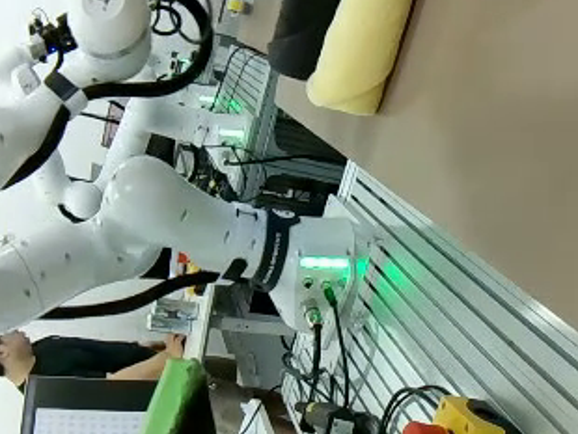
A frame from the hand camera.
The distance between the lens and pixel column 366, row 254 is 101.6cm.
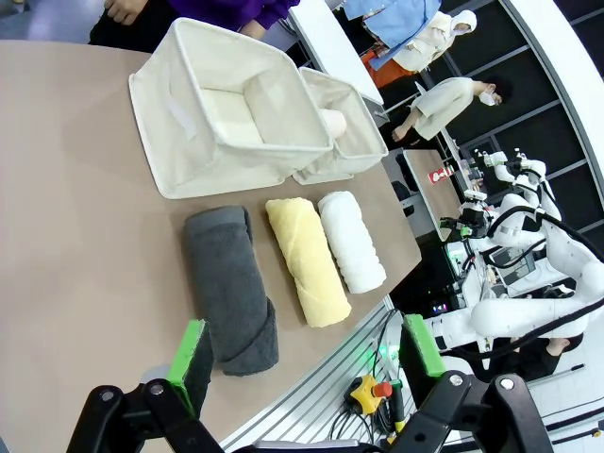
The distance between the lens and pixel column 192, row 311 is 40.9cm.
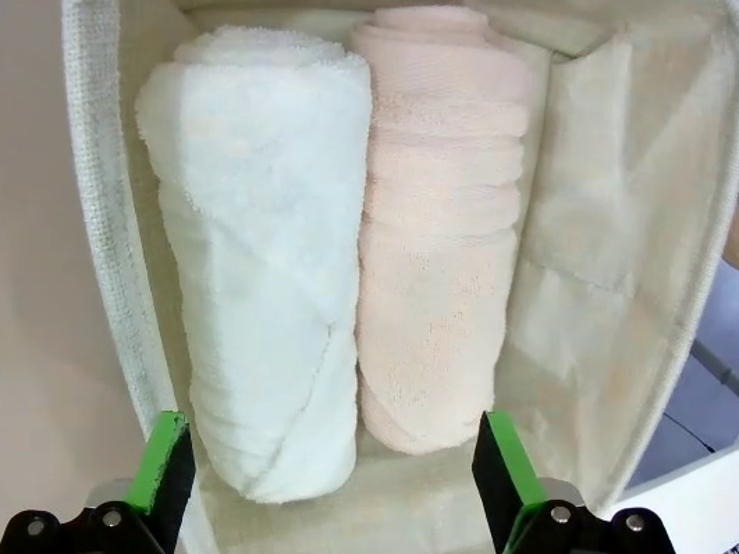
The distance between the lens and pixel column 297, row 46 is 14.3cm.
